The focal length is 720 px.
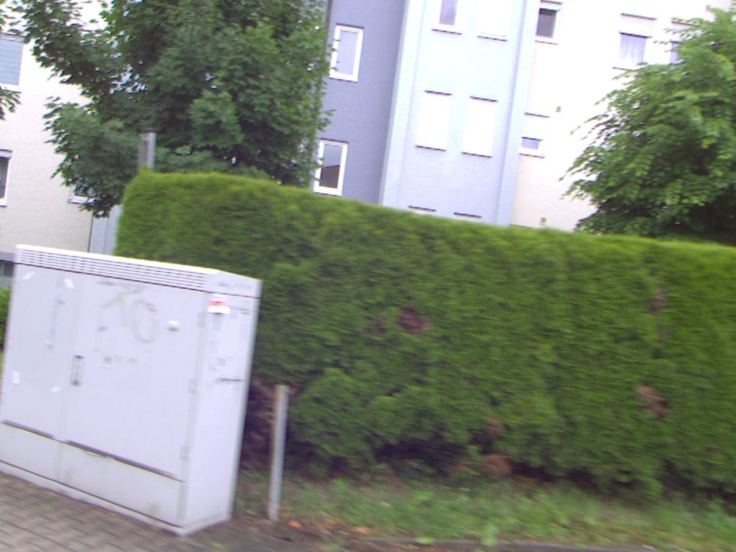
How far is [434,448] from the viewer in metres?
5.31

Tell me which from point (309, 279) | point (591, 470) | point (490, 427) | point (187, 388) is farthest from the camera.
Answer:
point (591, 470)

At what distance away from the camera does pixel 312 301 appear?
15.4ft

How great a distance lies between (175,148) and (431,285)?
268 inches

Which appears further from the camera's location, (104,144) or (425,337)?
(104,144)

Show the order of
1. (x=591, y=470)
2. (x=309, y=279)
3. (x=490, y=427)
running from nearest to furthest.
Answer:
(x=309, y=279) → (x=490, y=427) → (x=591, y=470)

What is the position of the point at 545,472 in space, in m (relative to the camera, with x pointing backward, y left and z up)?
(-5.75, -1.36, -1.48)

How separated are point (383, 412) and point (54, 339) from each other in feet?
7.28

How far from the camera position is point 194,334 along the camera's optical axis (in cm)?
401

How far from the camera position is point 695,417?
5304mm

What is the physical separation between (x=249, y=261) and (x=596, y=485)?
3.17 m

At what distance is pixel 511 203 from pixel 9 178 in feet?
40.9

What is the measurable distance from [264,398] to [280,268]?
2.88 feet

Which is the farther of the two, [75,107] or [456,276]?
[75,107]

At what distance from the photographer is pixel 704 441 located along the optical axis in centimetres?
534

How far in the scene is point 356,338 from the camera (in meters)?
4.81

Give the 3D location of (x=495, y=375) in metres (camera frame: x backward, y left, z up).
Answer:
(-5.00, -0.86, -0.66)

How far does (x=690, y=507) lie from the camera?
5663 millimetres

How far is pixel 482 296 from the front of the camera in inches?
196

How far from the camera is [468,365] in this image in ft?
16.2

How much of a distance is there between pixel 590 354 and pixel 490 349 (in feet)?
2.43

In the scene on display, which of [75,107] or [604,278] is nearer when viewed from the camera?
[604,278]

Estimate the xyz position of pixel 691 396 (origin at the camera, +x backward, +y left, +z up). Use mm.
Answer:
(-5296, -2229, -822)
